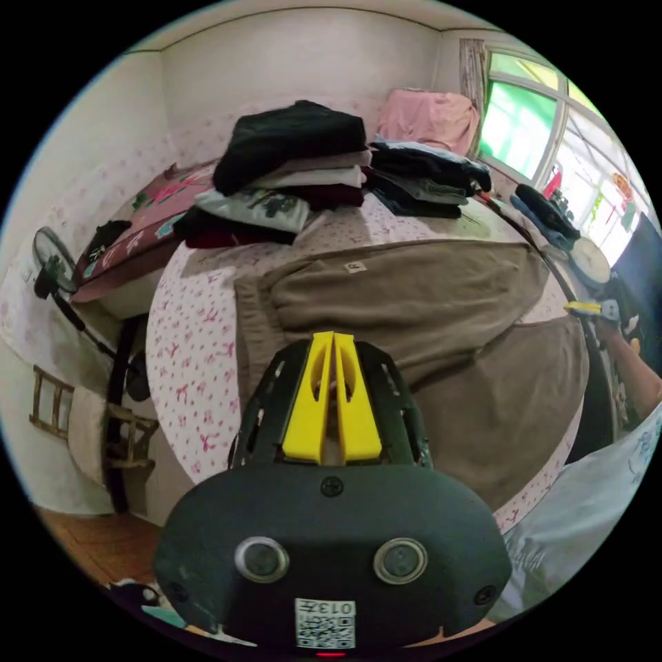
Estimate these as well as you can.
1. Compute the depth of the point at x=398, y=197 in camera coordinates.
Around 18.6 inches
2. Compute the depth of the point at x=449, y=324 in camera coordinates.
Around 11.7 inches
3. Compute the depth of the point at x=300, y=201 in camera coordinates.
Around 14.5 inches
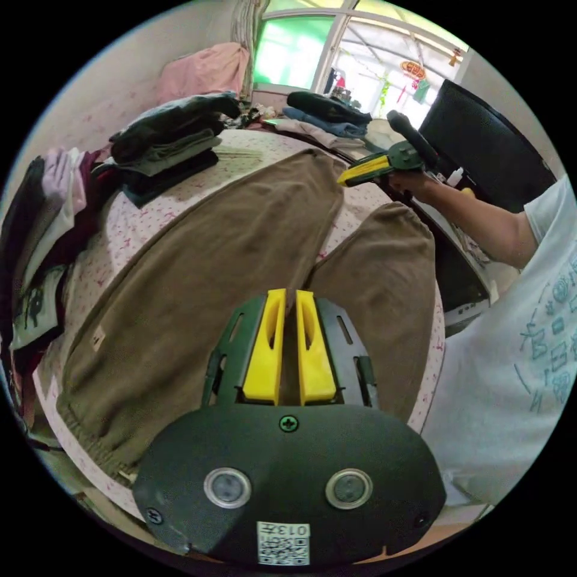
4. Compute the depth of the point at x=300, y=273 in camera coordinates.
Around 10.2 inches
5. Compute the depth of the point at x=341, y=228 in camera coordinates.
Around 13.4 inches
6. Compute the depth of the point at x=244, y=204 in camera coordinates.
Around 12.2 inches
